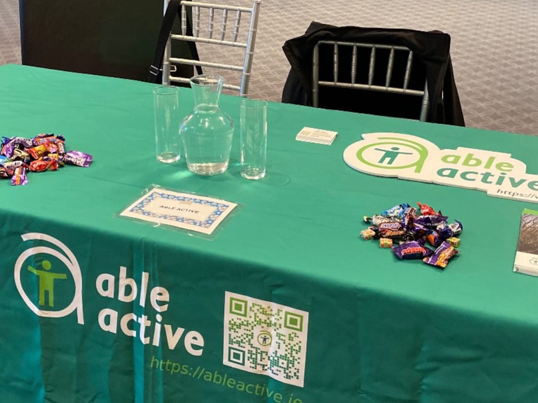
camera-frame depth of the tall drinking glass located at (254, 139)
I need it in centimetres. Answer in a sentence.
Relative to the camera, the tall drinking glass located at (254, 139) sits at a depth of 191.6 centimetres.

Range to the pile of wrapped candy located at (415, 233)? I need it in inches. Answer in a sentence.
In camera coordinates, the pile of wrapped candy located at (415, 233) has a depth of 66.8 inches.

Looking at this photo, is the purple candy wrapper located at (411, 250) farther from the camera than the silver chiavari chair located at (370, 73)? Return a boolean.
False

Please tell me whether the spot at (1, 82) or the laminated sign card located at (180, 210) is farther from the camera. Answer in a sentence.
Between the spot at (1, 82) and the laminated sign card located at (180, 210), the one lying at greater depth is the spot at (1, 82).

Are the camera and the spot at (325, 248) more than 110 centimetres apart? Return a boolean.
True

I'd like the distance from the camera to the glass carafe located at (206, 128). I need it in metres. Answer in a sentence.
The glass carafe located at (206, 128) sits 1.894 metres from the camera.

